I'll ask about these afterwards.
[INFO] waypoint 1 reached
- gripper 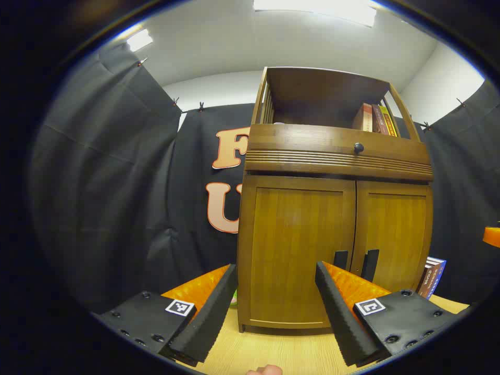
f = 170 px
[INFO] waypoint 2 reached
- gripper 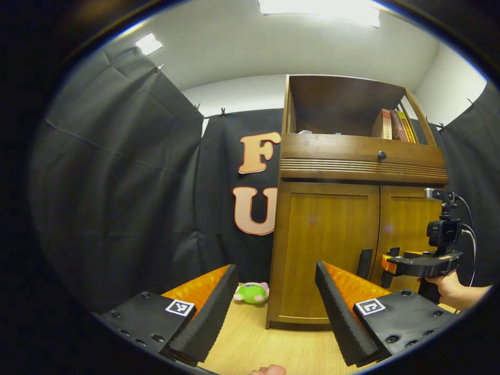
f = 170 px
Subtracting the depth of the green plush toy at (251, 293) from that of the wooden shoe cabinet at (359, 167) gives -22.7 centimetres.
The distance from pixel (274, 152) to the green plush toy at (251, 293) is 91.0 centimetres.
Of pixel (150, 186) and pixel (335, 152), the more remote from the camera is pixel (150, 186).
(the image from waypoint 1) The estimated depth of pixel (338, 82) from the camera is 54.8 centimetres.
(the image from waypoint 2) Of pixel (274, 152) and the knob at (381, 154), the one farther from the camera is pixel (274, 152).
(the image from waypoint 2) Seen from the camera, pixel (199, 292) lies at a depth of 9.3 centimetres.
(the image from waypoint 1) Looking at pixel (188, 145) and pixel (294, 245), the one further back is pixel (188, 145).
